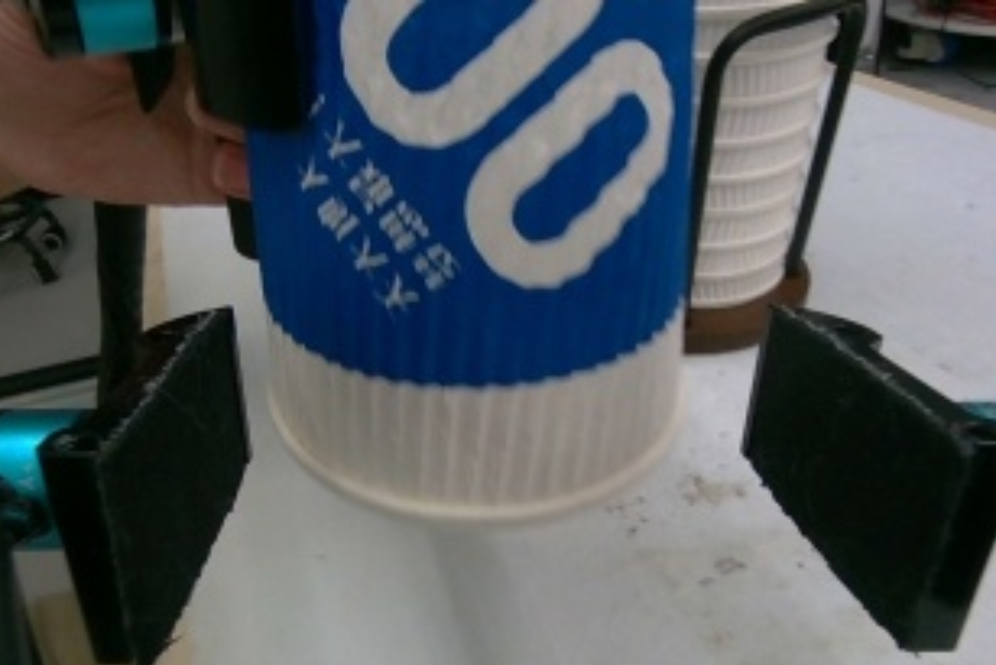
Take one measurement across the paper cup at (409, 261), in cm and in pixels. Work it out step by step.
True size ≈ 5.5 cm
Edge pixels: (261, 261), (682, 261)
Size in the image = 682 − 261 = 421 px
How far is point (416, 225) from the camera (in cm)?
8.0
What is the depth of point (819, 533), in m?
0.10
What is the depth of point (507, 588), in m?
0.22
